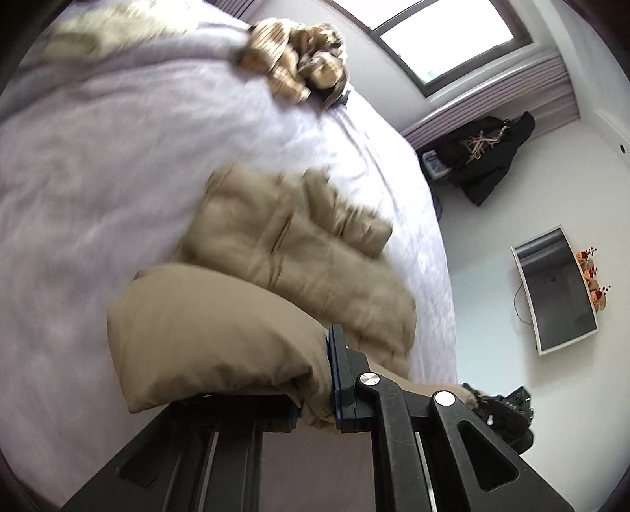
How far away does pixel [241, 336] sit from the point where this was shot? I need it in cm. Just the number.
6.7
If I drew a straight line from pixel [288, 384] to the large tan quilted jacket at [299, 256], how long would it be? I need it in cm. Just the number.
32.7
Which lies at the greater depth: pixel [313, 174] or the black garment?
black garment
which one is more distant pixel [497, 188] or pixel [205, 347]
pixel [497, 188]
